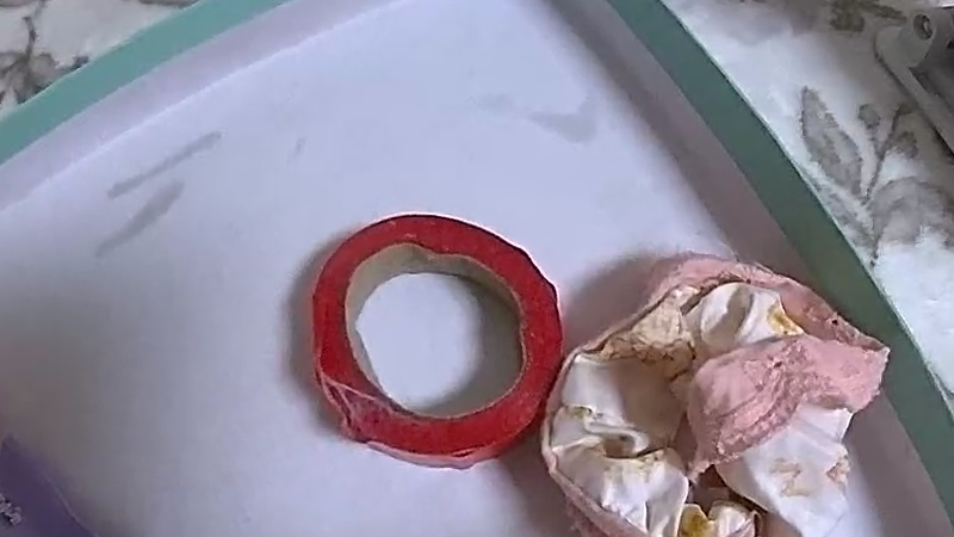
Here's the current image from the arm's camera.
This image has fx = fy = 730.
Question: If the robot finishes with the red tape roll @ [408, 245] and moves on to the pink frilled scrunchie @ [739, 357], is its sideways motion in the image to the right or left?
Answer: Right

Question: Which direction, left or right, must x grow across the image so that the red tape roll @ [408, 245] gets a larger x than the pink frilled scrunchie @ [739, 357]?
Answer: Left

